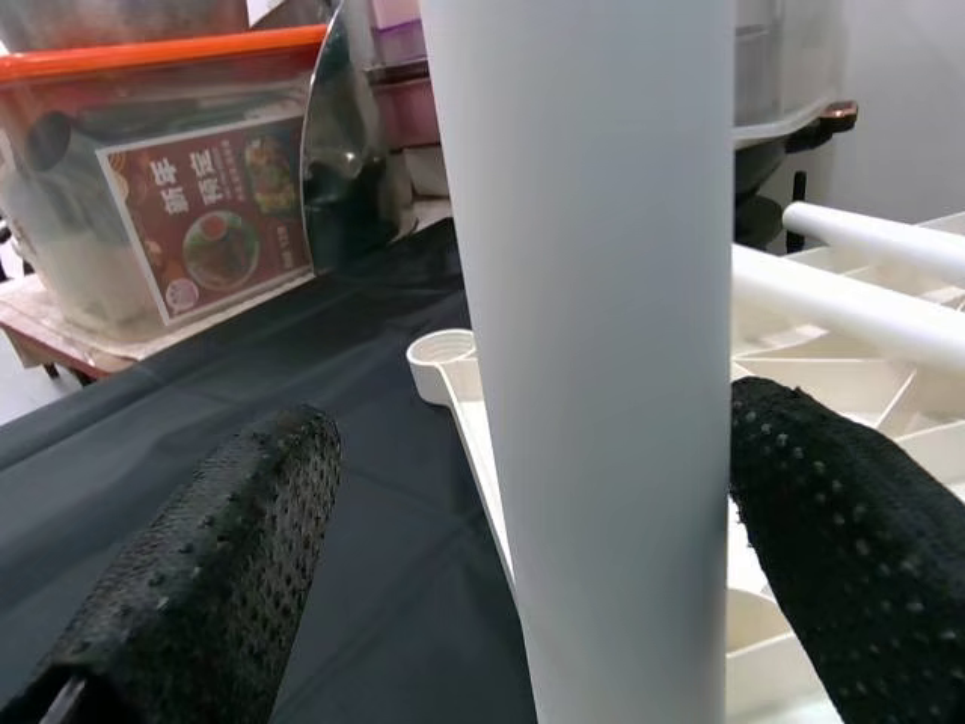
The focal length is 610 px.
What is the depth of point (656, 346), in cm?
6.8
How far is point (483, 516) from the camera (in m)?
0.338
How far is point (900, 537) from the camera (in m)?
0.061
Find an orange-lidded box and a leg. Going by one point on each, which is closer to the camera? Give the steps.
Orange-lidded box: pixel (150, 196), depth ~ 62.2 cm
Leg: pixel (588, 347), depth ~ 6.8 cm
Depths: 6.8 < 62.2
Closer to the camera: leg
